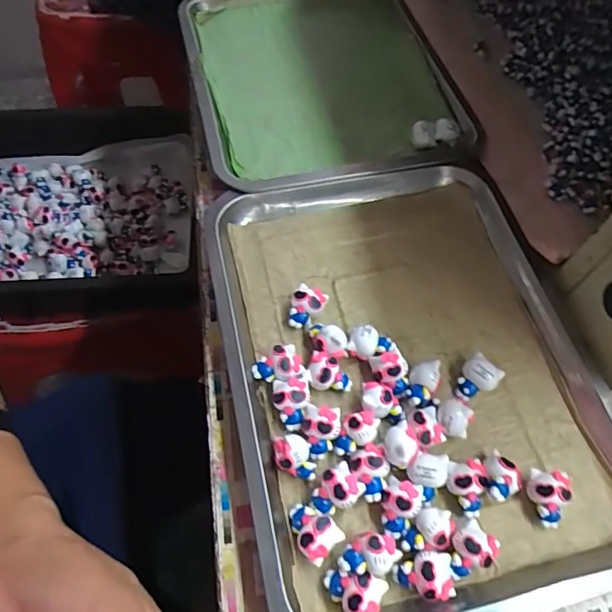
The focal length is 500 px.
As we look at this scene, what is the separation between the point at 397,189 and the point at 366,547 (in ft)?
0.99

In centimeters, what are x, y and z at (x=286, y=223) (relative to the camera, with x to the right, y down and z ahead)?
(-1.7, -7.3, 43.7)

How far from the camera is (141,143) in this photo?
0.77m

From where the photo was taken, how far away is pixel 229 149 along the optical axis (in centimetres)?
47.4

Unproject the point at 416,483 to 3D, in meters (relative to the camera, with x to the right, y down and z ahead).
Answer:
(0.070, 0.113, 0.316)

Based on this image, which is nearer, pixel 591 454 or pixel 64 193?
pixel 591 454

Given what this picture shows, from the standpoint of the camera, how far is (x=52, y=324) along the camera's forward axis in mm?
659

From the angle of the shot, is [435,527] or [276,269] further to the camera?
[276,269]

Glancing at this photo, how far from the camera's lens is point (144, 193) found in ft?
2.46

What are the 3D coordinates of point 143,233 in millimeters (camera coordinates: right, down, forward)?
(-230, -103, 702)

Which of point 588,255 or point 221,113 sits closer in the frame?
point 588,255

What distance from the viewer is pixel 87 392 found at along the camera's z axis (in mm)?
532

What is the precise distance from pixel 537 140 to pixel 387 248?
7.73 inches

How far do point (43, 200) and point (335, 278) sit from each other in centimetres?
53.8

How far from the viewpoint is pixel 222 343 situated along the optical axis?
38.1cm

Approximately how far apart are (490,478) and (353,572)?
4.12 inches

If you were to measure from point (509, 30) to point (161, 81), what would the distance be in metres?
0.79

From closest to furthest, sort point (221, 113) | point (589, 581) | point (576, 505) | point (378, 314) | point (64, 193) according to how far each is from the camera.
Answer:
point (589, 581)
point (576, 505)
point (378, 314)
point (221, 113)
point (64, 193)

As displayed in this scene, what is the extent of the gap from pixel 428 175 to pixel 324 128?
12.8 centimetres

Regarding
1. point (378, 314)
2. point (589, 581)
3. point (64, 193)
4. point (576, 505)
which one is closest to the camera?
point (589, 581)

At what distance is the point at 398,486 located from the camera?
0.32 meters

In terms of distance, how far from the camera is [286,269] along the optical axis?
41.5cm

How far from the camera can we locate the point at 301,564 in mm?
305
